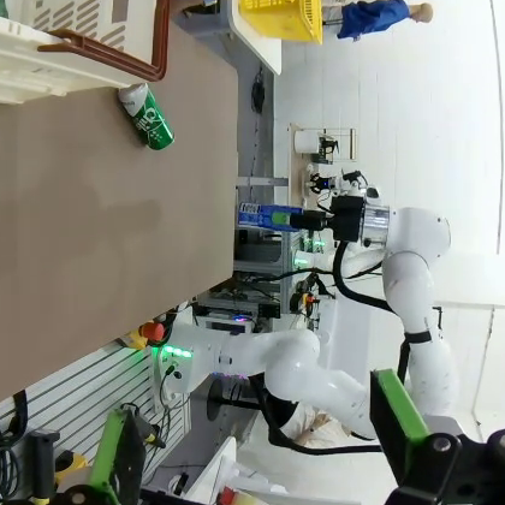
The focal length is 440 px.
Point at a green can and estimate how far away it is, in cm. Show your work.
Pixel: (146, 116)
Opposite edges: (133, 123), (160, 109)
Size in pixels = √((160 − 133)² + (123 − 109)²) = 30 px
Physical size ≈ 5.0 cm
Distance = focal length × physical size / size in pixels = 440 × 5.0 / 30 = 73.3 cm
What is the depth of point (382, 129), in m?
3.98
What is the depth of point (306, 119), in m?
4.28
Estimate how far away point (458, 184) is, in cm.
375.5
